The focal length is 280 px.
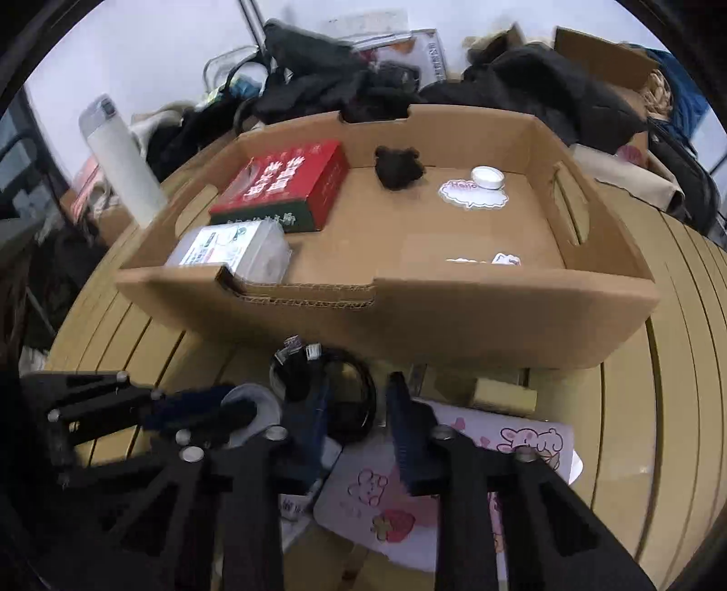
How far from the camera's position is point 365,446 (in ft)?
0.382

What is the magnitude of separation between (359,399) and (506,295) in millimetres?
79

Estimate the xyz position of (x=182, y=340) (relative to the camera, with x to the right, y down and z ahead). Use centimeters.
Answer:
(-13.3, 2.4, 18.1)

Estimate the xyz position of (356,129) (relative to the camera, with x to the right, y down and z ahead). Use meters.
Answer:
(-0.003, -0.172, 0.231)

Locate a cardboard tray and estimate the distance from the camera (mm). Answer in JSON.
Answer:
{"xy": [455, 328], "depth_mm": 101}

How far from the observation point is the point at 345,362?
0.131m

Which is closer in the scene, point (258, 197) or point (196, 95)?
point (258, 197)

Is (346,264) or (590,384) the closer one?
(590,384)

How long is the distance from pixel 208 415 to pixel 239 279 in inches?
2.68

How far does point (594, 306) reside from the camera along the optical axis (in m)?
0.074

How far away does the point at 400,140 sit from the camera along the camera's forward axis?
22.9 centimetres

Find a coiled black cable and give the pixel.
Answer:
(346, 391)

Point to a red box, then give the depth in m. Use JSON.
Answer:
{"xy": [282, 182], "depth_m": 0.211}

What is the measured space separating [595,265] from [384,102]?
1.312 feet

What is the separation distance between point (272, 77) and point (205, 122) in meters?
0.195

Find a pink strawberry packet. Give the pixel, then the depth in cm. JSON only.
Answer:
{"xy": [415, 506], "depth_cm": 9.4}

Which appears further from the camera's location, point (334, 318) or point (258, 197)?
point (258, 197)

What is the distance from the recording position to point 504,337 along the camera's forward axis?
3.97 inches

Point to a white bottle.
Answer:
(123, 159)

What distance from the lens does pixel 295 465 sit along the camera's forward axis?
66 millimetres

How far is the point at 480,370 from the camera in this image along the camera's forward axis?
0.426ft

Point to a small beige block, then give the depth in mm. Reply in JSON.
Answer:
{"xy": [500, 391], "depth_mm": 105}

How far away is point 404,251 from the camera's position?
18.6cm
